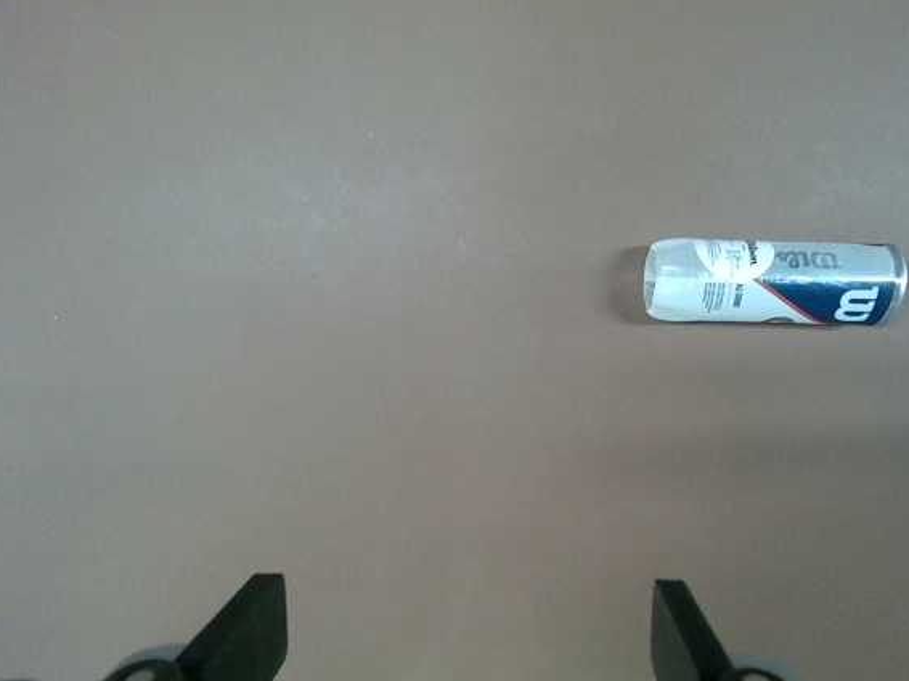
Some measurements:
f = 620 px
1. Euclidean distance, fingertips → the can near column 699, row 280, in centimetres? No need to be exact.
Approximately 44 cm
